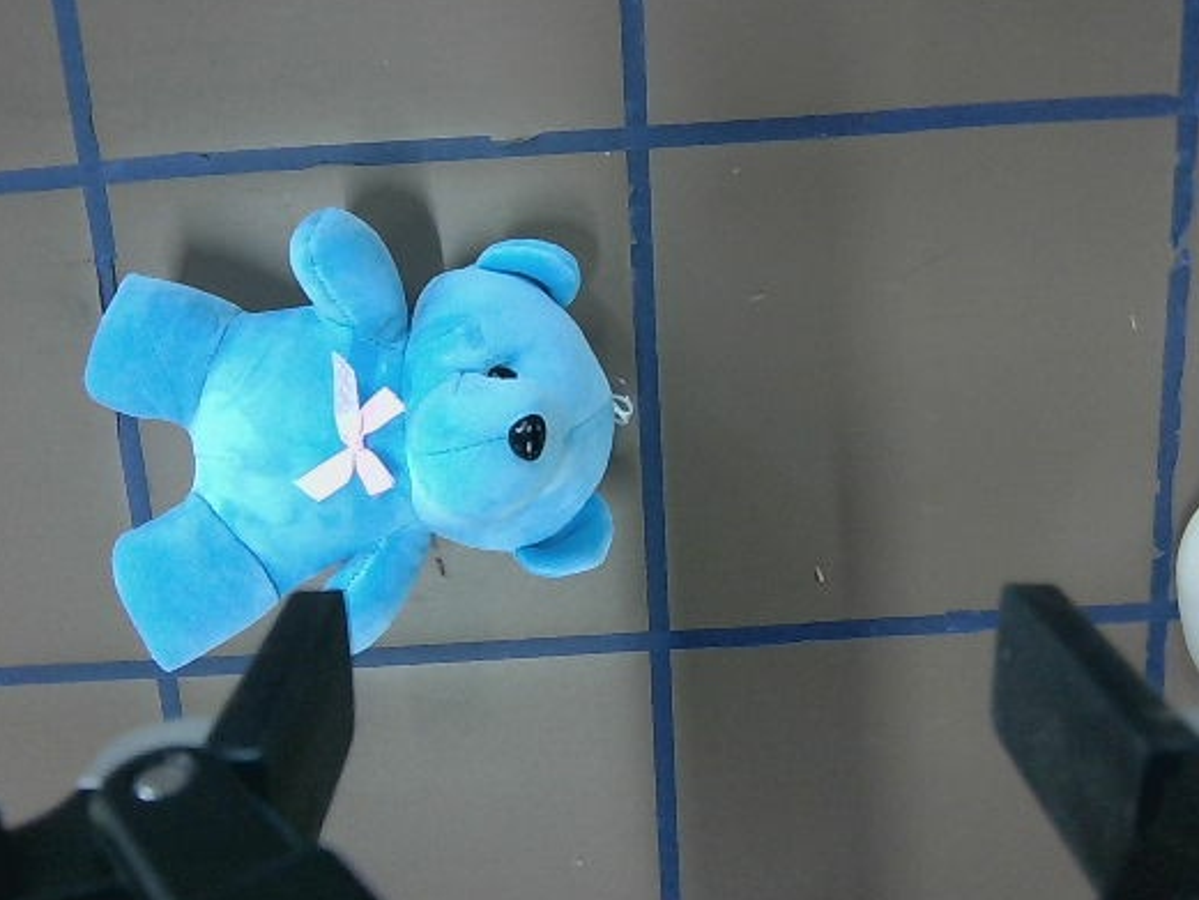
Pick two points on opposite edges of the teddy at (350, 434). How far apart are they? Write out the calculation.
Actual size ≈ 15.4 cm
Opposite edges: (294, 233), (398, 607)
Size in pixels = sqrt((398 - 294)^2 + (607 - 233)^2) = 388 px
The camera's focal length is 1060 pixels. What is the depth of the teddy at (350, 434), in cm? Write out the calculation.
Distance = focal length * actual size / size in pixels = 1060 * 15.4 / 388 = 42.1 cm
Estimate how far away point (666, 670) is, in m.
0.495
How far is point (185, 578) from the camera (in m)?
0.412
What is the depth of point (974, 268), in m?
0.470
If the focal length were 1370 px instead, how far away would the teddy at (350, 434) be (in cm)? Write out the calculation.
Distance = focal length * actual size / size in pixels = 1370 * 15.4 / 388 = 54.4 cm
